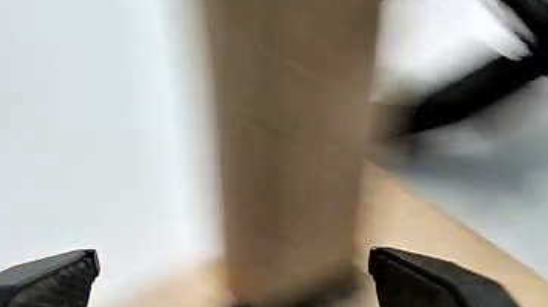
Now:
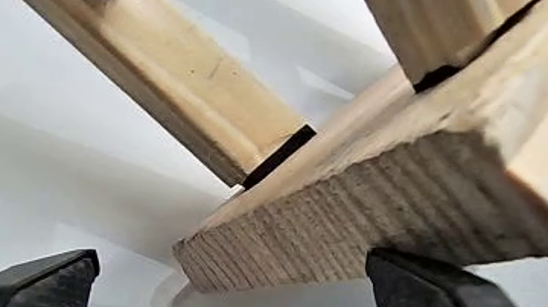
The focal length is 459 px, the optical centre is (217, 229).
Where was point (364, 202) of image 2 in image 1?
moved
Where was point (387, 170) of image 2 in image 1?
moved
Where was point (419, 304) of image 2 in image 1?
on the gripper
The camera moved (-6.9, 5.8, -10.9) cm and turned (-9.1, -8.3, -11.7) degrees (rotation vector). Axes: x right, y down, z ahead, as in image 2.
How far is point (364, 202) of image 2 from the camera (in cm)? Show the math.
Match in image 1: it moved, so can't triangulate
Depth ≈ 8.7 cm
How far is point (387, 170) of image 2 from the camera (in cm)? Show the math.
Match in image 1: it moved, so can't triangulate
Depth ≈ 8.1 cm
